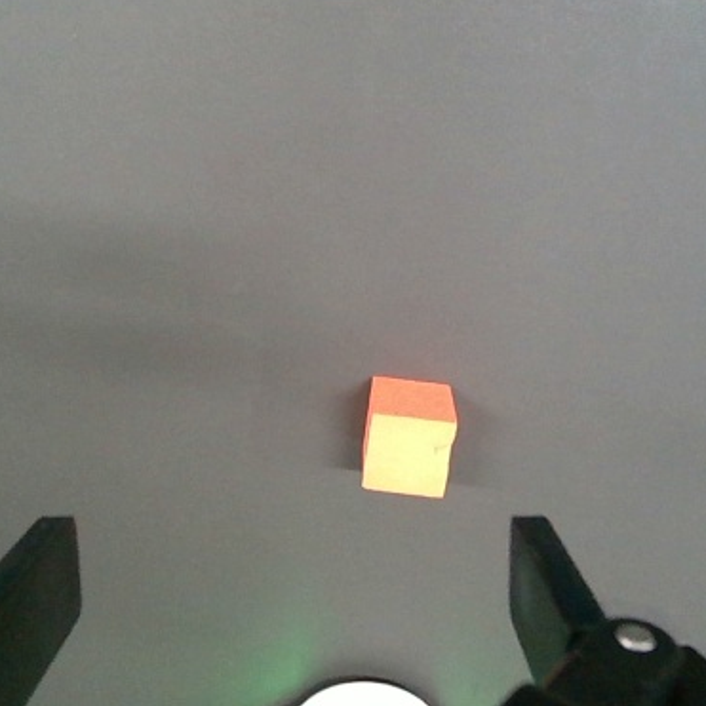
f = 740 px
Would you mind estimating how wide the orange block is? 6.2 centimetres
